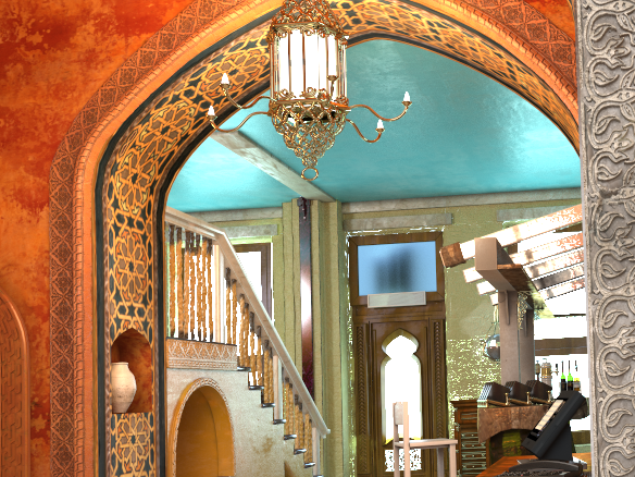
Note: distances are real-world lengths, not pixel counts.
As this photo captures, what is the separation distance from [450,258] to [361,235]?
23.9 ft

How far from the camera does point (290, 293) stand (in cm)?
1468

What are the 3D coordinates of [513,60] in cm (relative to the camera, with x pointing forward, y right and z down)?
(681, 140, -131)

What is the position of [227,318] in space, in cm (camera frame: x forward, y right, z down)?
(983, -87, 82)

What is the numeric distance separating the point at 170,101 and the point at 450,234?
7.50 m

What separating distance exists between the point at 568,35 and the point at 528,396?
9.84 feet

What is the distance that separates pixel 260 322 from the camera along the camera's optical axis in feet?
34.7

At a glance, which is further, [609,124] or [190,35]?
[190,35]

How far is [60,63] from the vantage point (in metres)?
7.57

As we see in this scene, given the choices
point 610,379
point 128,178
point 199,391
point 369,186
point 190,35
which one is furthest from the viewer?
point 369,186

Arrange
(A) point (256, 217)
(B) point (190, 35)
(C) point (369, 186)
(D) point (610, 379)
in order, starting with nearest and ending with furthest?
1. (D) point (610, 379)
2. (B) point (190, 35)
3. (C) point (369, 186)
4. (A) point (256, 217)

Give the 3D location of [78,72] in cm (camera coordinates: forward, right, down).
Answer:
(752, -168, -117)

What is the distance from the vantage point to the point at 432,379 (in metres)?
14.3

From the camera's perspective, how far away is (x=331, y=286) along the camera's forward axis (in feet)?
47.6

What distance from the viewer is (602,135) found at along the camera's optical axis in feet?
10.1

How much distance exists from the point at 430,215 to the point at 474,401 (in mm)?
3038

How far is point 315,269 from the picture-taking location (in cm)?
1439

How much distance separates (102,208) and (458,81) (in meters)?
3.65

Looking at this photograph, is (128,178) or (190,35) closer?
(190,35)

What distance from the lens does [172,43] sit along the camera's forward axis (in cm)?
732

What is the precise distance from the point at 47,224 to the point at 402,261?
8030mm

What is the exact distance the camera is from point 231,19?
23.5 ft

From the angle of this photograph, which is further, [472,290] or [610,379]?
[472,290]
